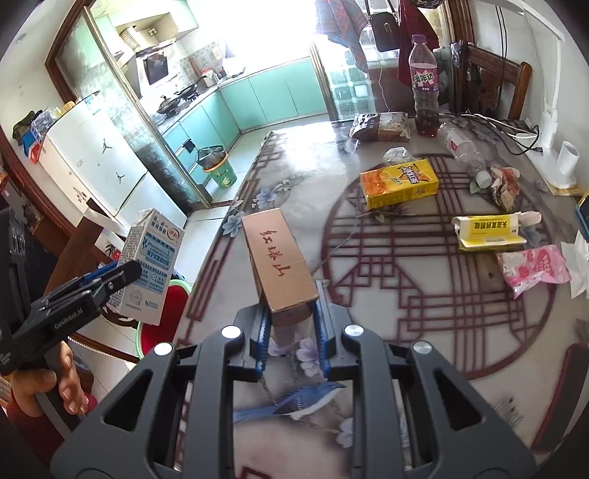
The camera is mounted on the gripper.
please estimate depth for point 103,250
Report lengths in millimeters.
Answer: Estimated at 1528 millimeters.
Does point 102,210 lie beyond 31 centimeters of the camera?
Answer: Yes.
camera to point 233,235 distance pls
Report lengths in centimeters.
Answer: 44.5 centimeters from the camera.
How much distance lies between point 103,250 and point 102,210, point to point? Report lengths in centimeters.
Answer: They're about 155.3 centimeters apart.
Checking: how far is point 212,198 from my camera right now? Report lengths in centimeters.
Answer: That's 201.2 centimeters.
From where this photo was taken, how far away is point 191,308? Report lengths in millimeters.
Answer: Looks like 365 millimeters.
